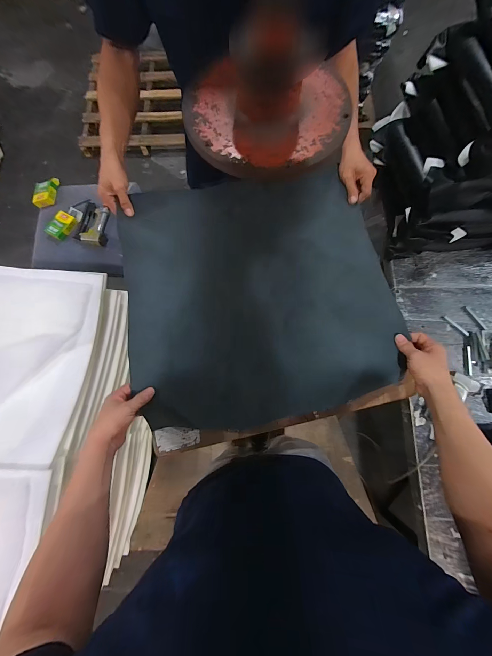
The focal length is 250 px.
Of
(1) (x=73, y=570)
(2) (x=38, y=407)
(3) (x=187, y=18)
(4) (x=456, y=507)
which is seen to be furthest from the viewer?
(2) (x=38, y=407)

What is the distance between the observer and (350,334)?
580 mm

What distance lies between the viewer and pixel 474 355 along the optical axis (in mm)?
899

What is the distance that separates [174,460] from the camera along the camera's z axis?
1.229 metres

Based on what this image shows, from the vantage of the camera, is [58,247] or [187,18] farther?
[58,247]

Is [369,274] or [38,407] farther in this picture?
[38,407]

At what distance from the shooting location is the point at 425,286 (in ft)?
3.178

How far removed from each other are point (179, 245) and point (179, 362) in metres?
0.263

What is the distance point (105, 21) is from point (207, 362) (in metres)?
0.666

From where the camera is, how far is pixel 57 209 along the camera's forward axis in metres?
1.105

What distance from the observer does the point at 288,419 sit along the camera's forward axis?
59.1 centimetres

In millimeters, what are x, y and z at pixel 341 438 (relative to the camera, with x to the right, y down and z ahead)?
(480, 557, 1278)

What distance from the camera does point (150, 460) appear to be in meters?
1.374

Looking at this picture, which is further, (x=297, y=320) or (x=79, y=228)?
(x=79, y=228)

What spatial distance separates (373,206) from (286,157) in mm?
1071

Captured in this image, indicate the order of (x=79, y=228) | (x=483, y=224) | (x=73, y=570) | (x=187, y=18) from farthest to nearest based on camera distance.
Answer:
(x=79, y=228), (x=483, y=224), (x=187, y=18), (x=73, y=570)

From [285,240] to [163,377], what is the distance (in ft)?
1.419

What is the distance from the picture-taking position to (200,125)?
0.711ft

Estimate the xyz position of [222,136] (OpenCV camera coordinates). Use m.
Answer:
(-0.020, -0.160, 0.213)

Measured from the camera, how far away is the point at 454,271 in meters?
0.981

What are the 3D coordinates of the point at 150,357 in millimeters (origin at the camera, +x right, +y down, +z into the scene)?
(-213, 65, 566)

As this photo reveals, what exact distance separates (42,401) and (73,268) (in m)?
0.595

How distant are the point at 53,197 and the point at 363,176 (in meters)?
1.268
